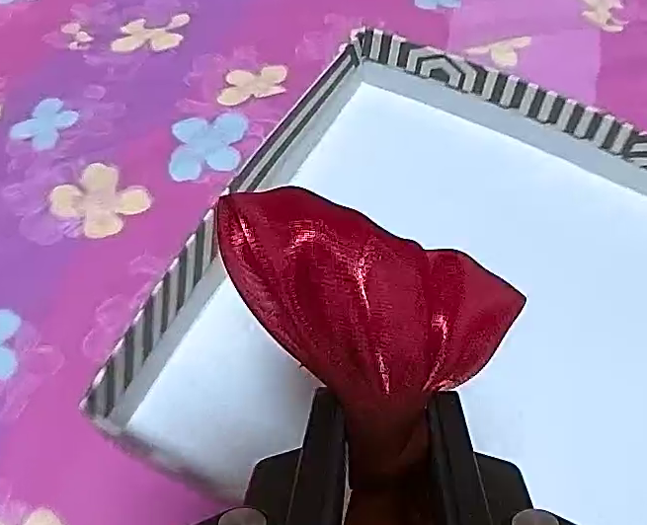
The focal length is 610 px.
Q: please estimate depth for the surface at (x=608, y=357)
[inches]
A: Maybe 9.1 inches.
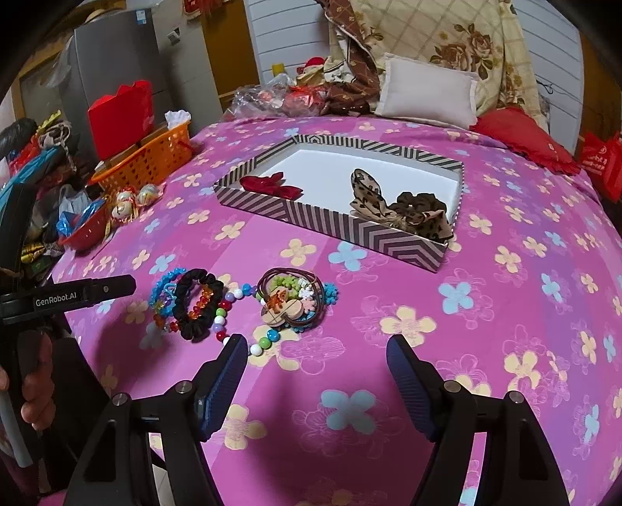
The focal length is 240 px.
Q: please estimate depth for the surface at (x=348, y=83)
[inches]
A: Maybe 27.9 inches.
